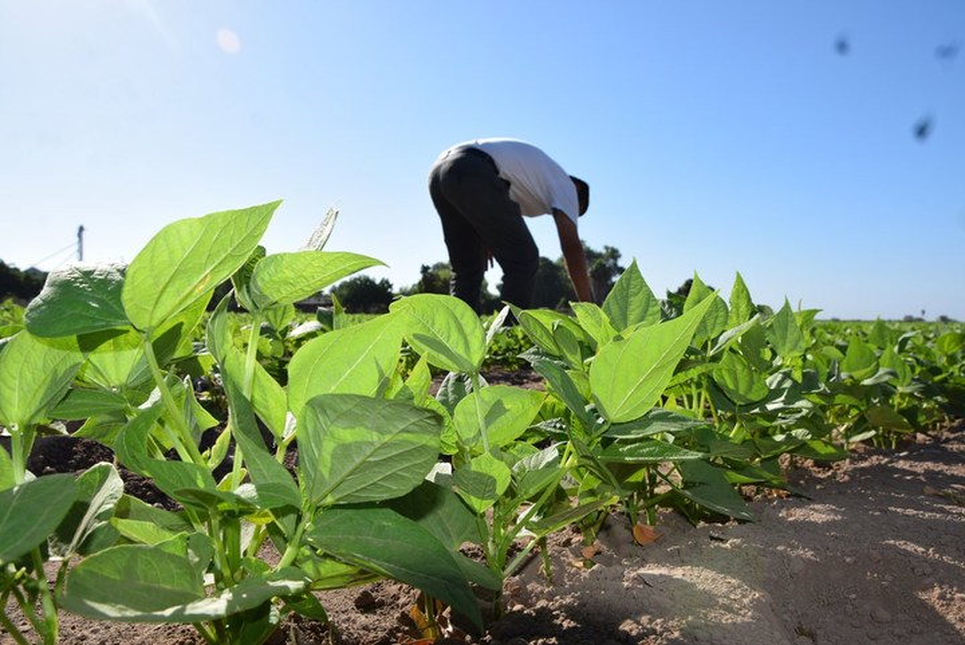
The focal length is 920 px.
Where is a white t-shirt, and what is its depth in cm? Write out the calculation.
Position in the image: (531, 177)
Opposite edges: (476, 140), (578, 216)
Span in pixels = √((578 − 476)² + (216 − 140)²) = 127 px
True span ≈ 58.3 cm
Distance = focal length × true span ÷ span in pixels = 920 × 58.3 ÷ 127 = 422.3 cm
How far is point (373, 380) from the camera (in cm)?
144.6
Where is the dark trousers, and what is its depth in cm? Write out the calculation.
Position in the image: (481, 227)
Opposite edges: (452, 150), (518, 306)
Span in pixels = √((518 − 452)² + (306 − 150)²) = 169 px
True span ≈ 70.7 cm
Distance = focal length × true span ÷ span in pixels = 920 × 70.7 ÷ 169 = 384.9 cm
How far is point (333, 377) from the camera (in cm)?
144.5
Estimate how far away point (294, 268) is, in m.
1.446
